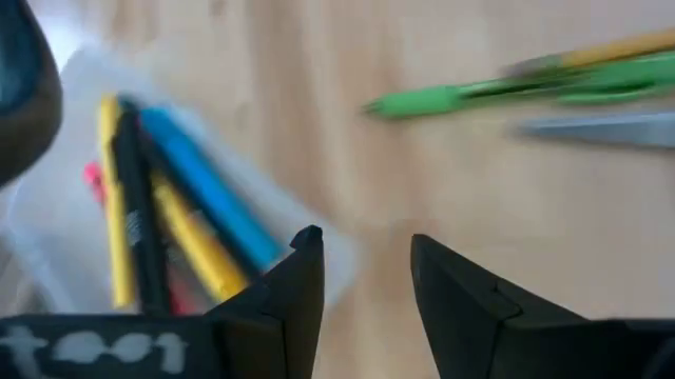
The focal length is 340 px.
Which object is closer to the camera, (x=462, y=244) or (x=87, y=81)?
(x=462, y=244)

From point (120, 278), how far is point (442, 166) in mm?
182

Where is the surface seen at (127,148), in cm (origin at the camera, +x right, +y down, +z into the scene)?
(-12.7, -2.6, 20.2)

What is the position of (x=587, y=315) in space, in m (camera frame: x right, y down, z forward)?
(0.095, 0.047, 0.130)

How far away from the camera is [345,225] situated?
170mm

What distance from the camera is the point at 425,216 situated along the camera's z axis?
0.15m

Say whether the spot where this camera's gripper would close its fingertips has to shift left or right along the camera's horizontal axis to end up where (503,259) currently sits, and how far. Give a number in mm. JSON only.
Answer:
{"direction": "right", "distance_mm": 58}

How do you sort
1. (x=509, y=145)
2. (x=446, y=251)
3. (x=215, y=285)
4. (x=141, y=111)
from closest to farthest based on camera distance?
(x=446, y=251)
(x=509, y=145)
(x=215, y=285)
(x=141, y=111)

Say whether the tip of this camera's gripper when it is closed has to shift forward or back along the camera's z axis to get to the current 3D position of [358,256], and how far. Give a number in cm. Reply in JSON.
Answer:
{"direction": "forward", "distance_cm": 5.7}

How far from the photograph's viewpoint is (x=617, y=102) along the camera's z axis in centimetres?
12.9

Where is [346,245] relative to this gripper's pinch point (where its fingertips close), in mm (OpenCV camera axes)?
(-7, 7, 59)

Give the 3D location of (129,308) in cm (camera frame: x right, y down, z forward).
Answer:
(-11.9, 6.6, 19.2)

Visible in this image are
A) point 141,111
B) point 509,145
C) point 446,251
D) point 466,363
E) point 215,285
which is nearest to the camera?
point 466,363

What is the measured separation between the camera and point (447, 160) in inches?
6.04

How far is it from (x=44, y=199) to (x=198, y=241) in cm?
13.6

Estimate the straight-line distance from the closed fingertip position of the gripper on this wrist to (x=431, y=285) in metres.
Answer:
0.03

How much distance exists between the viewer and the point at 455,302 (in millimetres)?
74

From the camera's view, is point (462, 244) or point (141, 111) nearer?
point (462, 244)

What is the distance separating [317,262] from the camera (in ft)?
0.28

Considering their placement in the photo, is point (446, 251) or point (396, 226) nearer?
point (446, 251)

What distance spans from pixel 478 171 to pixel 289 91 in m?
0.11

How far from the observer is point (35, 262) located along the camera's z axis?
0.20 m

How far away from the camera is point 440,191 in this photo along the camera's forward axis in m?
0.15

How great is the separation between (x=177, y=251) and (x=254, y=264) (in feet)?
0.18

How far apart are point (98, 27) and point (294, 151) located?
20.4 centimetres

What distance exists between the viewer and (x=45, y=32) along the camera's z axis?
11.16 inches
